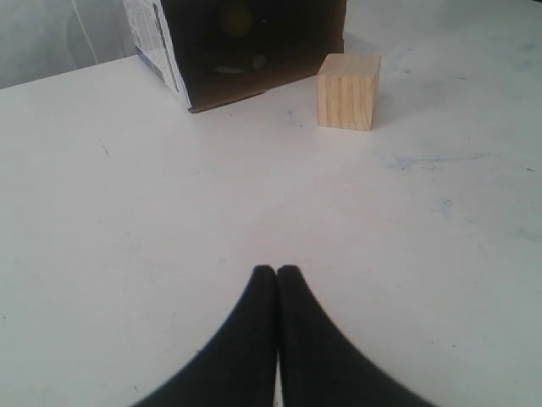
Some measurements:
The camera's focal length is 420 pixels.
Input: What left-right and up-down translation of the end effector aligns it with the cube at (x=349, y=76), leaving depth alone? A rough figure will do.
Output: 8 centimetres right and 3 centimetres up
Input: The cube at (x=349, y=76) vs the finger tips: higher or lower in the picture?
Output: higher
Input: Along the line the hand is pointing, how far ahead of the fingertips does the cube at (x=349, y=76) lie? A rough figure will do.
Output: about 34 centimetres
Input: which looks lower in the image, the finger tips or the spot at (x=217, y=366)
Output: the spot at (x=217, y=366)
